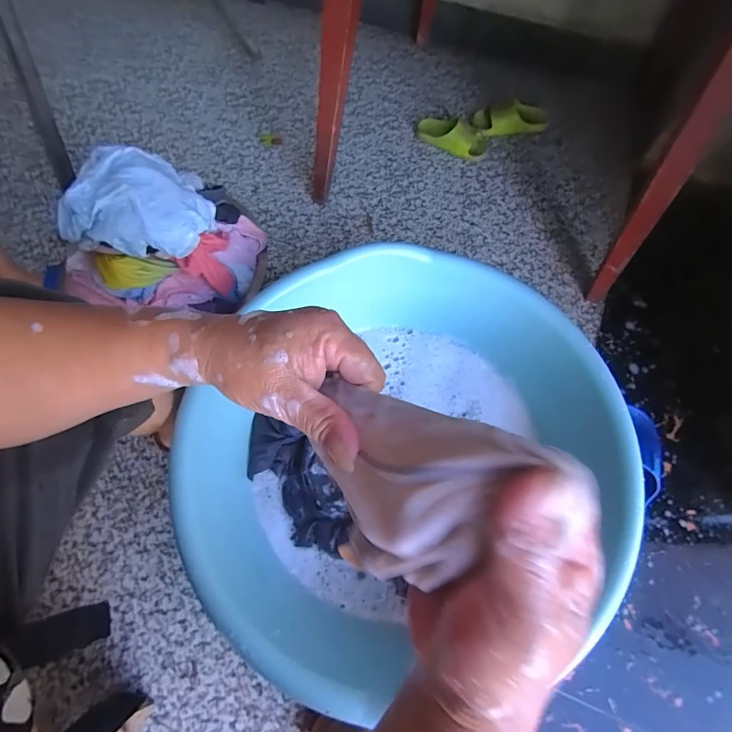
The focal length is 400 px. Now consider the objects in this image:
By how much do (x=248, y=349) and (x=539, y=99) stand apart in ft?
3.86

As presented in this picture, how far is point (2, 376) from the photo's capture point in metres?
0.22

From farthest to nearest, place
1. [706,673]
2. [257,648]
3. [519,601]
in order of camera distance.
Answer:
[706,673] → [257,648] → [519,601]

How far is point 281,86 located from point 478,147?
564 mm

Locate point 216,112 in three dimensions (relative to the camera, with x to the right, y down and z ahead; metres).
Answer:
(-0.389, -0.660, 1.031)

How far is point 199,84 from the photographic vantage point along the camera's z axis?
3.535 feet

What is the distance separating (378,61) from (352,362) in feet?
3.95

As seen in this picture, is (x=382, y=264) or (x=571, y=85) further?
(x=571, y=85)

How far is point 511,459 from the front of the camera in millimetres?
146

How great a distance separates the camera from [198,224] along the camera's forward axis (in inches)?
21.85

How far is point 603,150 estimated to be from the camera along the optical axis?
37.19 inches

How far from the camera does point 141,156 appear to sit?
0.56 metres

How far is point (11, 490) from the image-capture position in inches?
12.61

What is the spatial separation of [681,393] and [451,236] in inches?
21.05

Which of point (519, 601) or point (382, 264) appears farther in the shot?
point (382, 264)

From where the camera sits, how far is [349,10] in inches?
22.40

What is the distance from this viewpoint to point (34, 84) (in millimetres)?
691

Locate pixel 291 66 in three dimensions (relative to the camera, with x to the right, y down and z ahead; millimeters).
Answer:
(-205, -828, 1093)

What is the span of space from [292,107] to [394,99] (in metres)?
0.27

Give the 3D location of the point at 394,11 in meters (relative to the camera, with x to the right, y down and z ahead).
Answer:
(0.081, -0.997, 1.113)

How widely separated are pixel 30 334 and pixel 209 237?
0.45 metres

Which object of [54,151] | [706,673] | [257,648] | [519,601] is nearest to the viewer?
[519,601]

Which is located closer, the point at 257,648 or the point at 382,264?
the point at 257,648
